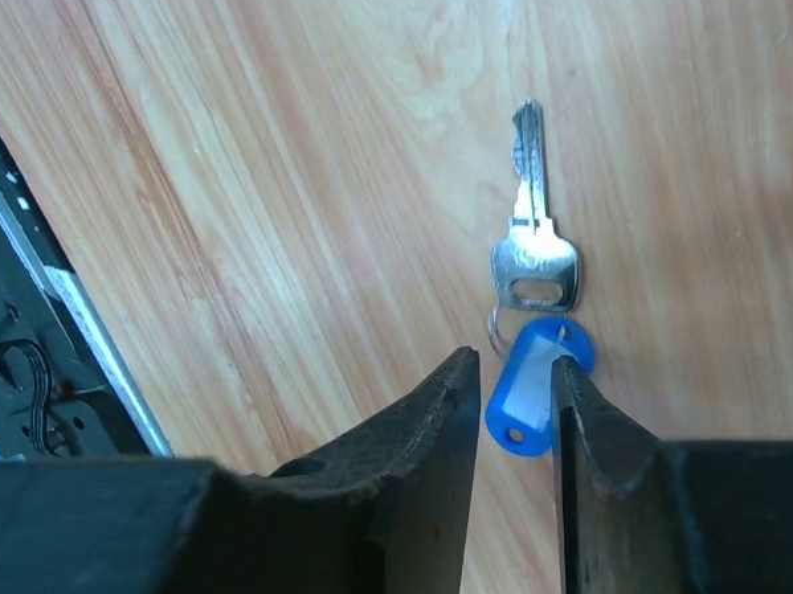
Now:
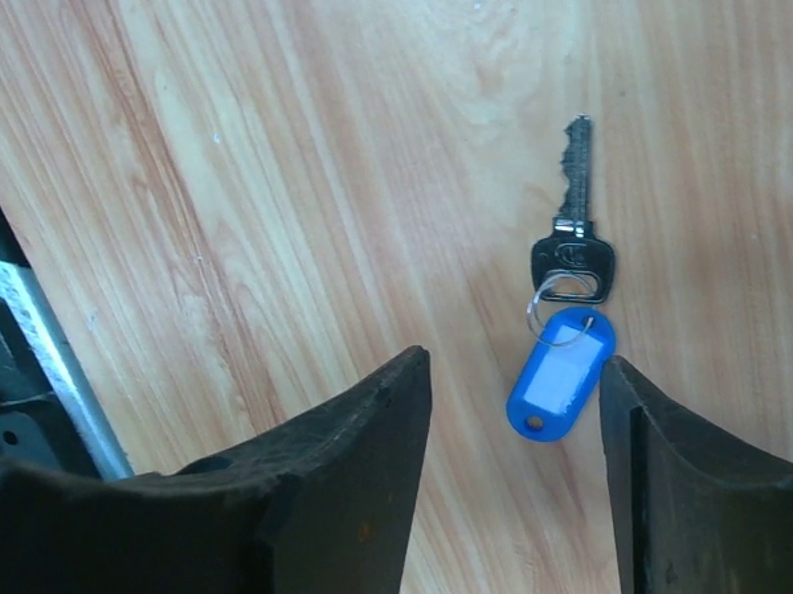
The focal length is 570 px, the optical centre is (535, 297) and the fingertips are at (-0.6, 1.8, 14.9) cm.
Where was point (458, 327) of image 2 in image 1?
[429, 332]
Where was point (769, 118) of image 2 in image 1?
[748, 88]
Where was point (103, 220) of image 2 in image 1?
[121, 230]
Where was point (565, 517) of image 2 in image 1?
[552, 531]
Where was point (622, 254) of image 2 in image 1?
[588, 256]
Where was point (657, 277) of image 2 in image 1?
[629, 280]
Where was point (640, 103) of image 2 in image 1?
[592, 82]
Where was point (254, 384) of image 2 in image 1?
[258, 383]
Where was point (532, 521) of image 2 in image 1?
[523, 535]
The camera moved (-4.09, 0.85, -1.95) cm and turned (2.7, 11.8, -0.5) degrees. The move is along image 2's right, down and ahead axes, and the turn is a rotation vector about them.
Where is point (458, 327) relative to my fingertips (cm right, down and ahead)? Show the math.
Match in image 1: (429, 332)
Lens distortion: small
Without the rotation = (429, 332) rotated by (-2.7, -11.8, 0.5) degrees = (300, 361)
Shift in x = 300 − 458 = -158 px
Pixels from centre = 300 − 535 = -235 px
Depth = (focal length × move right − pixels from centre × move ahead) / shift = (570 × (-4.09) − (-235) × (-1.95)) / (-158) = (-2331.3 − 458.25) / (-158) = -2789.55 / (-158) = 17.7 cm
Right of the camera = (x − centre x) × depth / focal length = (458 − 535) × 17.7 / 570 = -2.4 cm
Down from the camera = (y − centre y) × depth / focal length = (327 − 297) × 17.7 / 570 = 0.9 cm
Offset = (right, down, depth) − fingertips = (-2.4, 0.9, 17.7) − (-0.6, 1.8, 14.9) = (-1.8, -0.9, 2.8) cm
Between the fingers? no
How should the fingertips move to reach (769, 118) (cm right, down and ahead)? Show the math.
Match in image 1: (748, 88)
Lens distortion: small
Without the rotation = (748, 88) rotated by (-2.7, -11.8, 0.5) degrees = (621, 129)
Shift in x = 621 − 769 = -148 px
Pixels from centre = 621 − 535 = 86 px
Depth = (focal length × move right − pixels from centre × move ahead) / shift = (570 × (-4.09) − 86 × (-1.95)) / (-148) = (-2331.3 − (-167.7)) / (-148) = -2163.6 / (-148) = 14.6 cm
Right of the camera = (x − centre x) × depth / focal length = (769 − 535) × 14.6 / 570 = 6.0 cm
Down from the camera = (y − centre y) × depth / focal length = (118 − 297) × 14.6 / 570 = -4.6 cm
Offset = (right, down, depth) − fingertips = (6.0, -4.6, 14.6) − (-0.6, 1.8, 14.9) = (6.6, -6.4, -0.3) cm
Between the fingers? no
